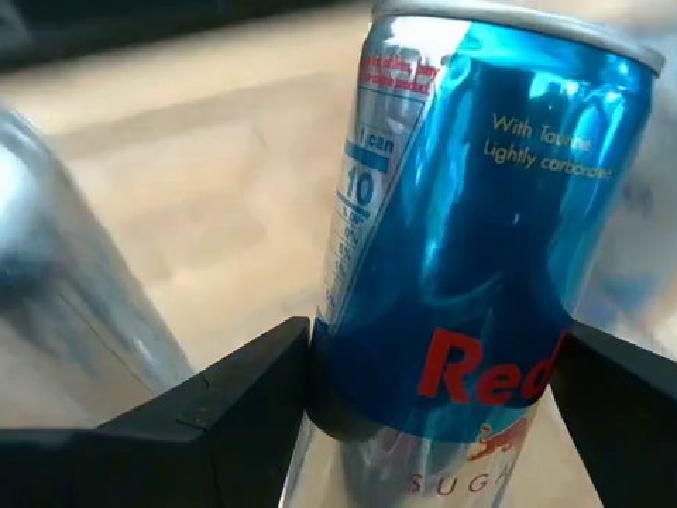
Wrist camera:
Given the surface at (90,62) and the surface at (638,89), return the one farther from the camera. -> surface at (90,62)
Estimate how far from the lens the surface at (227,75) is. Measure in meters. -> 0.328
Depth reading at the surface at (265,440) (meters)? -> 0.080
The surface at (119,58) is how far from the surface at (421,117) (meters)? -> 0.338
Who's farther from the camera here, the surface at (421,117) or the surface at (114,388)? -> surface at (114,388)
camera to the surface at (119,58) distance pls
Measure in meters. -> 0.337
The surface at (90,62) to the surface at (114,388), how far (meters)? -> 0.302
